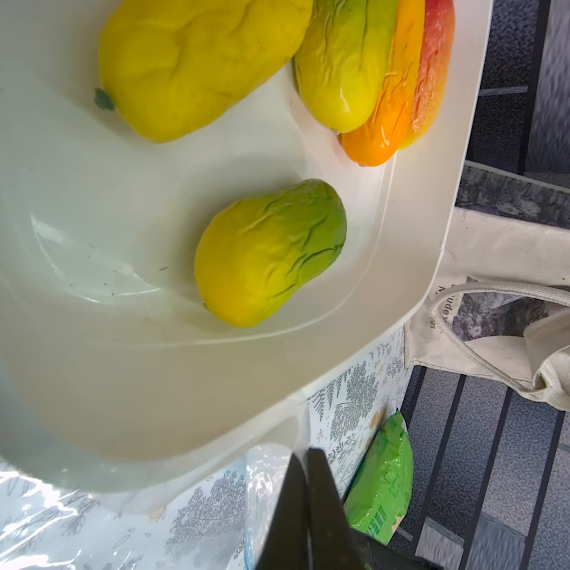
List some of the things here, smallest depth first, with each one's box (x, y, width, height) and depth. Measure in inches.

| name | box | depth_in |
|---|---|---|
| yellow mango | [97, 0, 216, 142] | 4.1 |
| yellow green mango | [194, 179, 153, 148] | 5.9 |
| yellow mango | [294, 0, 104, 133] | 7.0 |
| yellow mango | [340, 0, 85, 166] | 9.4 |
| green plastic bag | [345, 411, 68, 134] | 19.7 |

